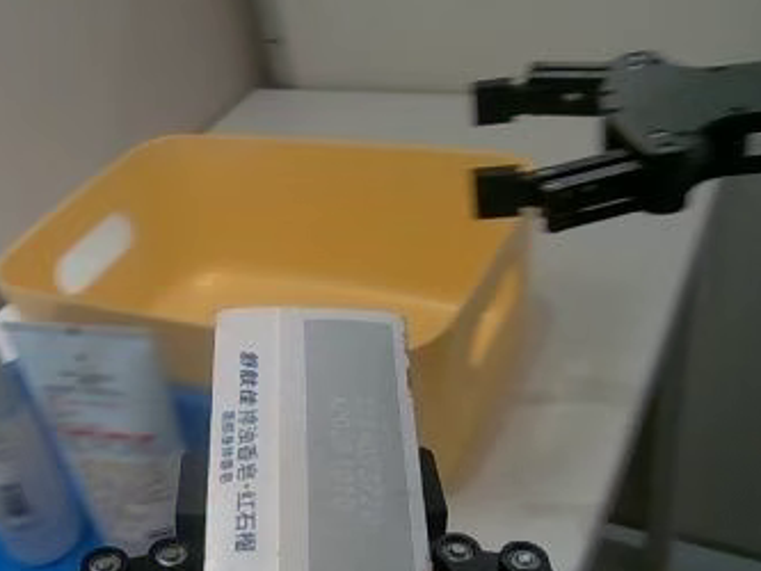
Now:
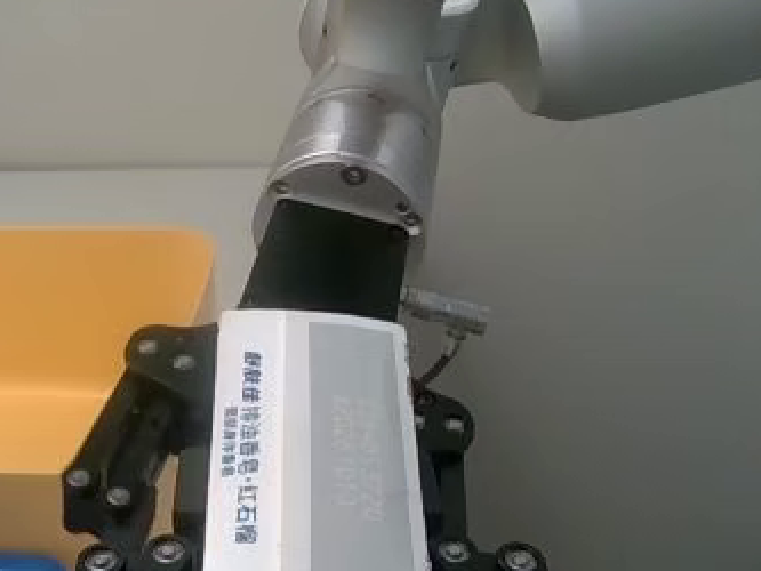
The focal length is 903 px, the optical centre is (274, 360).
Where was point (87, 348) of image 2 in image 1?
[411, 256]
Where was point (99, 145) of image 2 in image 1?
[453, 69]
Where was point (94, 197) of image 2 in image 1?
[442, 120]
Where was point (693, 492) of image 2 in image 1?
out of view
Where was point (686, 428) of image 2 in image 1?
out of view
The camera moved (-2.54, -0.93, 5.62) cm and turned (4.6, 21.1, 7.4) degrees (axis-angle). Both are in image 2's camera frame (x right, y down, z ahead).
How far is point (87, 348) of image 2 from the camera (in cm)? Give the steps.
Same point in image 1: (411, 256)
Lens distortion: small
Without the rotation = (411, 256) rotated by (-4.6, -21.1, -7.4) degrees = (65, 334)
Shift in x = 65 - 87 = -22 px
Pixels from centre = 65 - 274 = -209 px
Depth = (focal length * move right - pixels from centre * move ahead) / shift = (903 * (-2.54) - (-209) * 5.62) / (-22) = (-2293.62 - (-1174.58)) / (-22) = -1119.04 / (-22) = 50.9 cm
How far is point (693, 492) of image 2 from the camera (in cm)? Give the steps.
Same point in image 1: out of view, so can't triangulate
Depth by eye ~ 105.1 cm
